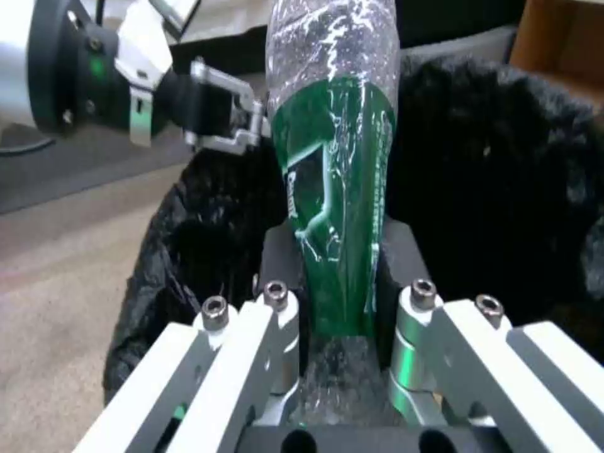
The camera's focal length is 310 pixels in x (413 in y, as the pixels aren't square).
point (175, 170) depth value - 83.2 centimetres.
camera depth of point (138, 190) - 76.7 centimetres.
point (123, 172) z-depth - 79.7 centimetres.
point (32, 298) distance from point (451, 95) - 71.0 centimetres.
nearer to lens (point (246, 143) / point (32, 298)) - Point (246, 143).
depth of point (451, 95) - 22.1 centimetres.
point (156, 57) distance from lens - 20.0 centimetres.
